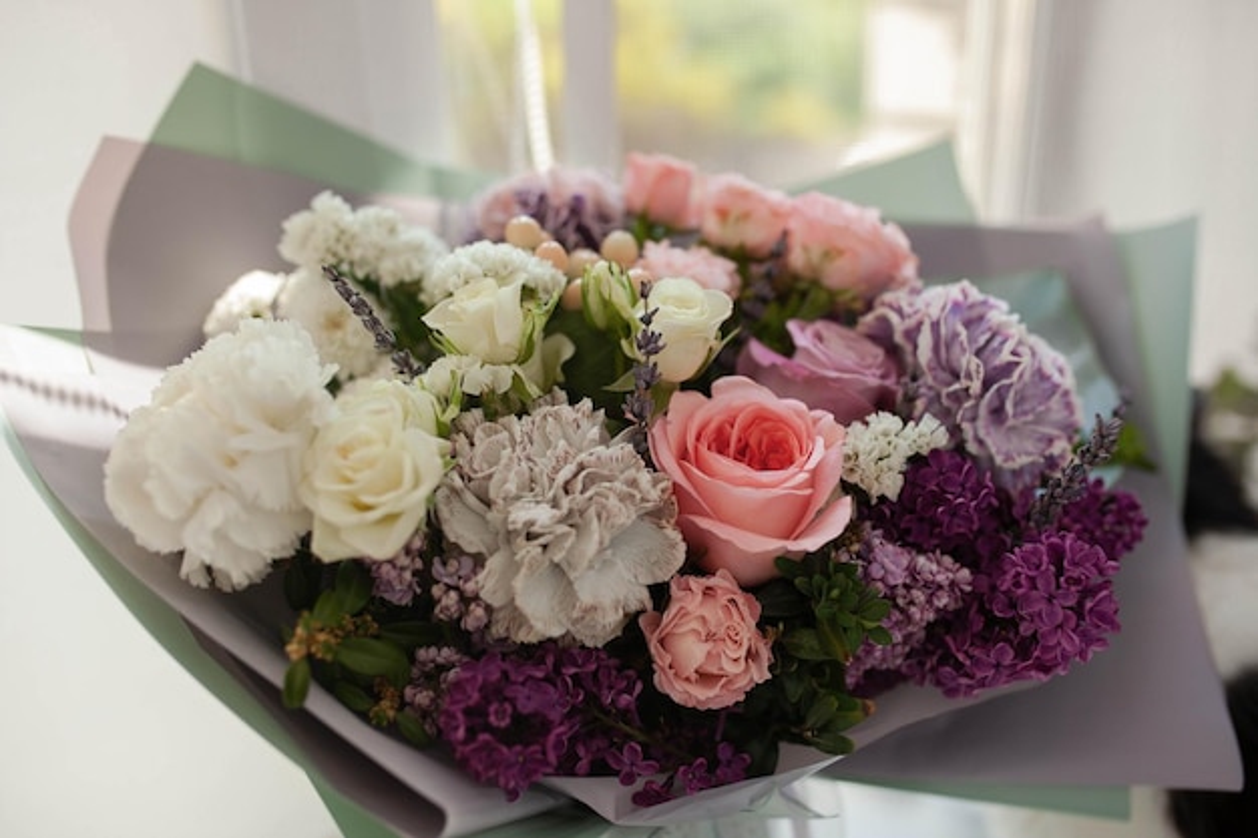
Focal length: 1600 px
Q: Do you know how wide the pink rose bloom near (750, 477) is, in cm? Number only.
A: 6.7
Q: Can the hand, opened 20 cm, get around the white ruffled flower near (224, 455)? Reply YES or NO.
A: YES
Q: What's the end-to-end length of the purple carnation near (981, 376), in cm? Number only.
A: 8.9
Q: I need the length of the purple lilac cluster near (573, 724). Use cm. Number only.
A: 9.8
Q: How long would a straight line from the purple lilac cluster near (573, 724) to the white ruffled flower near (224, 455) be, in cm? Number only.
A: 13.8
